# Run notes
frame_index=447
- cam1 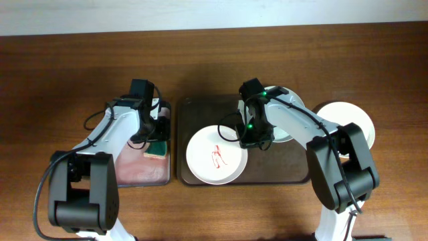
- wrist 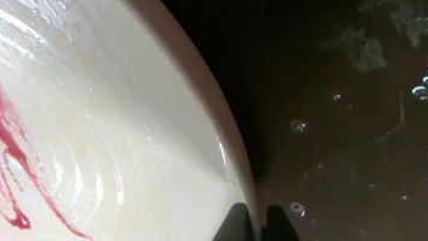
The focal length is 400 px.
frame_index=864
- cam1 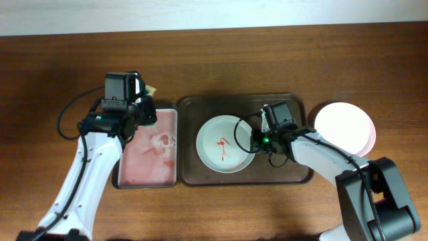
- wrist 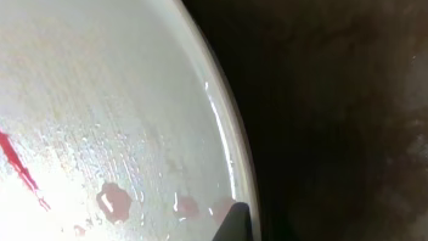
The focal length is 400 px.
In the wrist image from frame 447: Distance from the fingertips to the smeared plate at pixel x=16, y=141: 7.5 centimeters.
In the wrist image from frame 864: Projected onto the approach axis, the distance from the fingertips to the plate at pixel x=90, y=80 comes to 2.8 centimeters.
